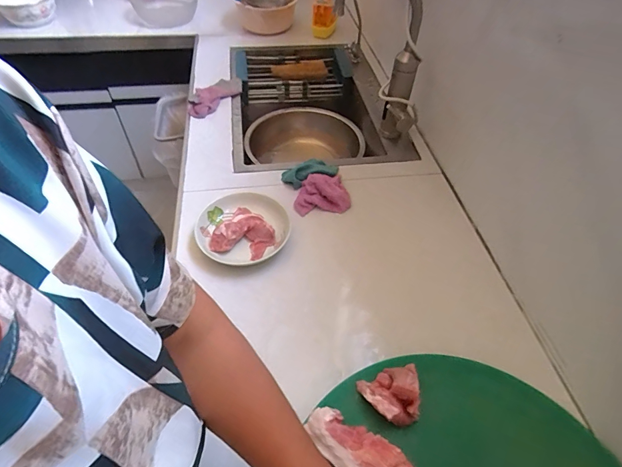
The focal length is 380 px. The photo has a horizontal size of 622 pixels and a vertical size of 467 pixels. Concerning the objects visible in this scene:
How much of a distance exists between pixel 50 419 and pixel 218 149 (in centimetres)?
80.7

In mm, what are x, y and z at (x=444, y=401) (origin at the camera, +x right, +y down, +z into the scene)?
(185, 234, 535)

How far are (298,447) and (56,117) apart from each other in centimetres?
32.1

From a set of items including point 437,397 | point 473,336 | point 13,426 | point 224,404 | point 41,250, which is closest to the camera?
point 13,426

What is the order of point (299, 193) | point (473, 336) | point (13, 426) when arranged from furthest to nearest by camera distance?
1. point (299, 193)
2. point (473, 336)
3. point (13, 426)

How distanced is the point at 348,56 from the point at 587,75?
2.119 ft

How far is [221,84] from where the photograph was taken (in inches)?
42.34

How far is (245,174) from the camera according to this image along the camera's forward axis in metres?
0.857

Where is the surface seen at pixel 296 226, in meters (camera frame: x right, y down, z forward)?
(-0.030, -0.015, 0.758)

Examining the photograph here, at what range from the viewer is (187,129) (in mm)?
955

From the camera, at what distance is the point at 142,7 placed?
1.324m

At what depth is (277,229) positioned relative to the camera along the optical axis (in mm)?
727

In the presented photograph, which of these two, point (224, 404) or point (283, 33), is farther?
point (283, 33)

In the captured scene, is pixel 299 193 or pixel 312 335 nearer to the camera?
pixel 312 335

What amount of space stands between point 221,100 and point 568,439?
1.008 meters

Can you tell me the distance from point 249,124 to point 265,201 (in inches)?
22.68

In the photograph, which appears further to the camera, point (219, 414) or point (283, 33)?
point (283, 33)

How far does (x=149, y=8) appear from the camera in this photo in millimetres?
1410

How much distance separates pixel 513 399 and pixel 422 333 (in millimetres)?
146

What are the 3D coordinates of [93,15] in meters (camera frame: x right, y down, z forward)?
(-0.923, -0.925, 1.545)

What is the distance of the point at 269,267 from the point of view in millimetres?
690

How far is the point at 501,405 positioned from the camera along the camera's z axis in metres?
0.529

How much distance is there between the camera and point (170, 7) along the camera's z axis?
1.404 m
